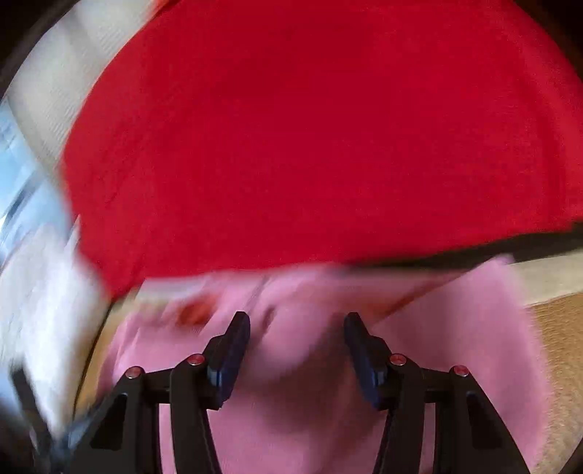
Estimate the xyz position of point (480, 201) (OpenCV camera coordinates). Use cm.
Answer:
(15.5, -4.6, 13.7)

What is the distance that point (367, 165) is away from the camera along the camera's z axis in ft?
0.530

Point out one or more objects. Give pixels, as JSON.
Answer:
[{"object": "pink garment", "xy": [474, 328]}]

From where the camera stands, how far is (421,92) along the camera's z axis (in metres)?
0.124

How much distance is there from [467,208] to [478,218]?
1.5cm

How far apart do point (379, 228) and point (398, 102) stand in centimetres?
10.8

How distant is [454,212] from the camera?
0.148 meters

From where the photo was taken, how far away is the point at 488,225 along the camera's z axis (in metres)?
0.140

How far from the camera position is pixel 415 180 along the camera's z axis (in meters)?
0.152

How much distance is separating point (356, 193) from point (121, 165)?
35.2 cm

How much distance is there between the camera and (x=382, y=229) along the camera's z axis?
17.4cm

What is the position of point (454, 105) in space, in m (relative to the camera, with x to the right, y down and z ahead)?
(0.129, -0.123, 0.117)

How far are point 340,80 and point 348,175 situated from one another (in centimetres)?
8.5

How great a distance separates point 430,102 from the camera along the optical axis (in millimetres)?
124

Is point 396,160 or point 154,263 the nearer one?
point 396,160

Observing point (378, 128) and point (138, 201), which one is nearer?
point (378, 128)

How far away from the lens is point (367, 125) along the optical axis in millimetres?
150
